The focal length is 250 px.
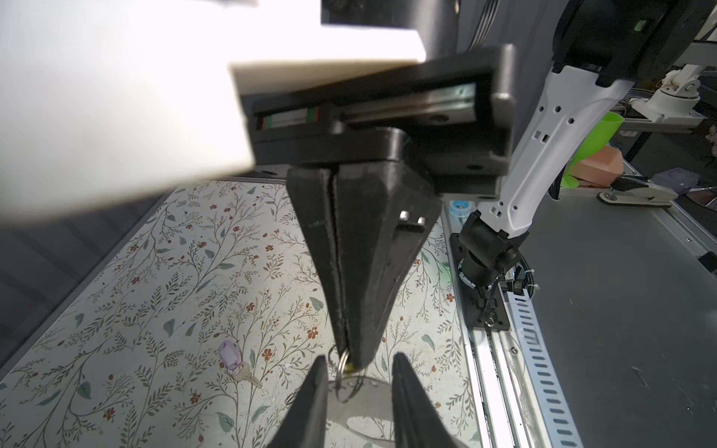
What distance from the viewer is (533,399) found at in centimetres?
35.9

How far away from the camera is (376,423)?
1.121 ft

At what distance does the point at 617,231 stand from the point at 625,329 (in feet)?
0.806

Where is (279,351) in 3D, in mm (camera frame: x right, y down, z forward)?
(-127, 193, 406)

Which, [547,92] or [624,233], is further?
[624,233]

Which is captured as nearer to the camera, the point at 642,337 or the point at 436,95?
the point at 436,95

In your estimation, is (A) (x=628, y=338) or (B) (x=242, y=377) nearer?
(B) (x=242, y=377)

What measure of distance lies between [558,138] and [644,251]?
0.474m

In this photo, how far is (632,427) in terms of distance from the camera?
338 mm

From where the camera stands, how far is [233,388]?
37.1 cm

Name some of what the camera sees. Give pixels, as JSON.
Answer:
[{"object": "key ring", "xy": [343, 365]}]

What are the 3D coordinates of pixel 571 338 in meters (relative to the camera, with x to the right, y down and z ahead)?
(0.352, 0.179, 0.415)

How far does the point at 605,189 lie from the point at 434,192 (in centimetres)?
84.5

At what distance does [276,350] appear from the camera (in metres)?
0.406

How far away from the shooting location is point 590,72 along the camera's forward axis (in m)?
0.251

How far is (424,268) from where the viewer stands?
50.9 cm

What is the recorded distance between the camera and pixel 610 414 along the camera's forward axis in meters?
0.348

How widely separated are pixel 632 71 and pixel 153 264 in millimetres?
766
